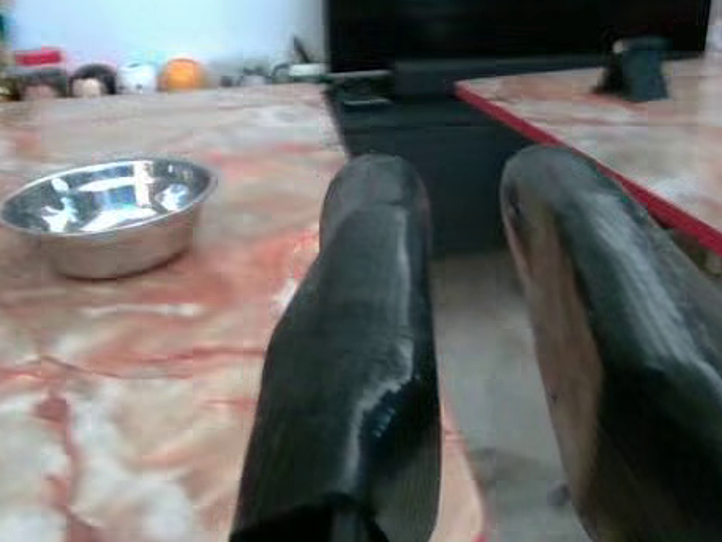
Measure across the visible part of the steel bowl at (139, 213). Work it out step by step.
Physical span ≈ 10.8 cm
Edges: (23, 237), (203, 201)
Apparent span = √((203 - 23)² + (237 - 201)²) = 184 px
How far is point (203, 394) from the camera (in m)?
0.295
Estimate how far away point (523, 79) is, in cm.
96.7
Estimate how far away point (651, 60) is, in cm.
82.3
